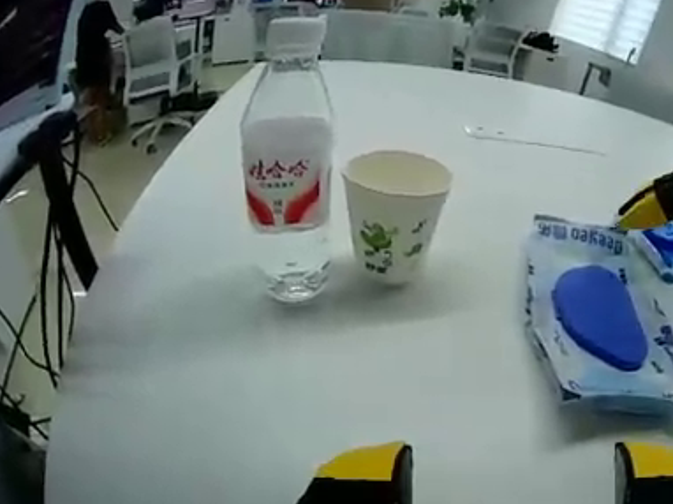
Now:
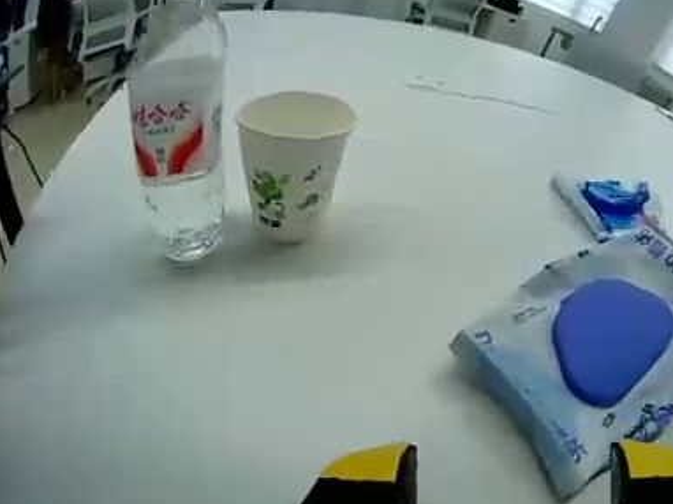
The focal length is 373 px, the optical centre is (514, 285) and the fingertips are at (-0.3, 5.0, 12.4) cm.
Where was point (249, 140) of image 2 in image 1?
[357, 194]
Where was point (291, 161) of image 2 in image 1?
[401, 215]
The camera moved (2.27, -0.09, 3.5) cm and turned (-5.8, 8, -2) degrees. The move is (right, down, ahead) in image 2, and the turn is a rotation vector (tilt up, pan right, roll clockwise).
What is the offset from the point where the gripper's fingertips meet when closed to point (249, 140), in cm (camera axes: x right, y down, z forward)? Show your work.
In image 1: (357, 194)
Lens distortion: too large to triangulate
Depth by eye ≈ 14.8 cm
Right of the camera ≈ -14.0 cm
Down from the camera ≈ -7.6 cm
Offset = (right, down, depth) - fingertips = (-14.0, -7.6, 14.8) - (-0.3, 5.0, 12.4) = (-13.7, -12.6, 2.4) cm
Between the fingers? no
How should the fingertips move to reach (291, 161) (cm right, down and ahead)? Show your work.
In image 1: (401, 215)
Lens distortion: too large to triangulate
Depth by eye ≈ 16.2 cm
Right of the camera ≈ -11.7 cm
Down from the camera ≈ -6.5 cm
Offset = (right, down, depth) - fingertips = (-11.7, -6.5, 16.2) - (-0.3, 5.0, 12.4) = (-11.4, -11.5, 3.8) cm
Between the fingers? no
